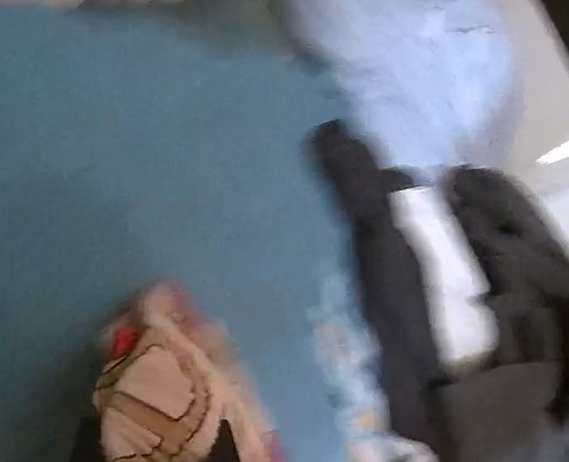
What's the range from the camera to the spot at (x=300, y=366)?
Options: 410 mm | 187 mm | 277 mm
277 mm
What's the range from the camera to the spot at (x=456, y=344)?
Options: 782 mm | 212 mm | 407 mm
407 mm
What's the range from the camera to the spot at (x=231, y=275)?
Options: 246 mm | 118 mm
246 mm
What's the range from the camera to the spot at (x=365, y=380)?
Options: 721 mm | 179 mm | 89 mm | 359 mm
359 mm
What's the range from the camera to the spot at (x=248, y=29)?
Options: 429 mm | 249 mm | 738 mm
429 mm
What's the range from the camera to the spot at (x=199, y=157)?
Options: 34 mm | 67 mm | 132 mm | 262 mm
262 mm
